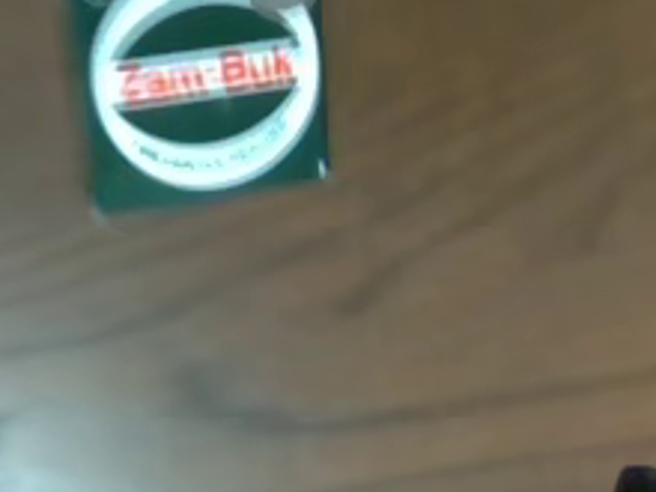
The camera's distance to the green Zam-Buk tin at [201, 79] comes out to 0.226 m.
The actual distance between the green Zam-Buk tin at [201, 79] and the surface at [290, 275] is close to 0.078 m.
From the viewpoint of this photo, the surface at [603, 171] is 0.310 m away.
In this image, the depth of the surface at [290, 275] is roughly 0.285 m.
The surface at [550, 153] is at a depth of 0.302 m.
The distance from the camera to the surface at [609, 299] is 0.328 m.
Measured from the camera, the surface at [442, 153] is 0.289 m away.
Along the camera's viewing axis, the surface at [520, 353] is 0.323 m out.
